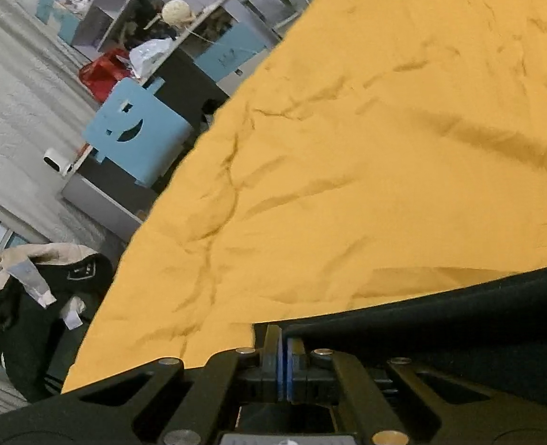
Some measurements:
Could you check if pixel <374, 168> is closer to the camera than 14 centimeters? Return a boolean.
False

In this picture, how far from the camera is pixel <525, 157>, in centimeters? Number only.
19.1

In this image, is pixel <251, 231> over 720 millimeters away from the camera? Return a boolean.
False

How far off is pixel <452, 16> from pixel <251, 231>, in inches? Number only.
14.9

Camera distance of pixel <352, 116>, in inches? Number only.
14.1

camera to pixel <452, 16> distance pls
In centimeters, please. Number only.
36.0

